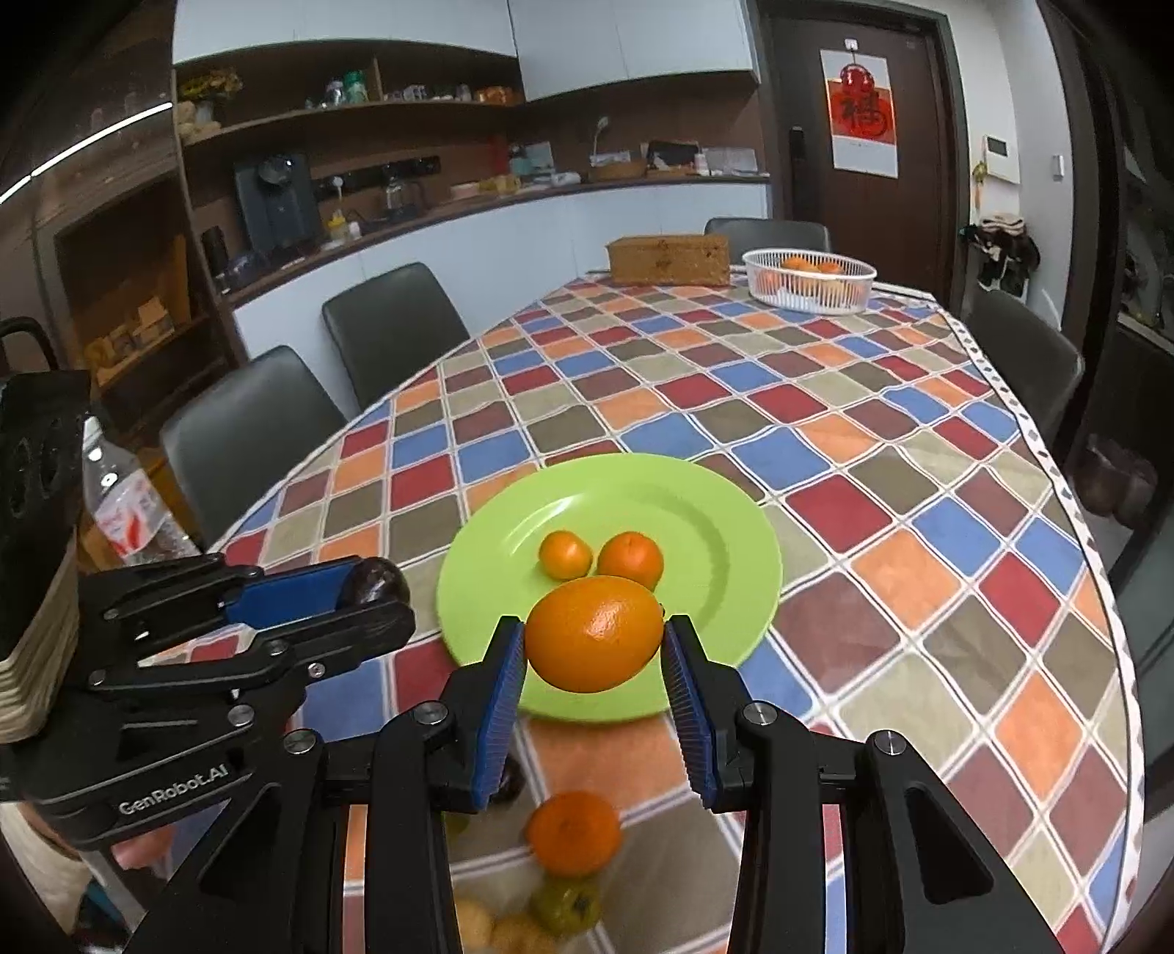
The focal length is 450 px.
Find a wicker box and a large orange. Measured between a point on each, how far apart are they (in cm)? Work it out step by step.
Wicker box: pixel (642, 260), depth ≈ 83.9 cm
Large orange: pixel (593, 630), depth ≈ 11.0 cm
Offset across the image ≈ 55.1 cm
Depth offset = 83.9 - 11.0 = 72.9 cm
Straight-line distance = √(offset across the image² + depth offset²) = √(55.1² + 72.9²) = 91.4 cm
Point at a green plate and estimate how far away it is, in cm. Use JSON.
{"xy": [723, 564], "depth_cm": 27.2}
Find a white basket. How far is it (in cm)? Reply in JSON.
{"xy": [797, 289], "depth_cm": 67.1}
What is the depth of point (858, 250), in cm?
168.2
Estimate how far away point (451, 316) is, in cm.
114.0
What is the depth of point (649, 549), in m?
0.260
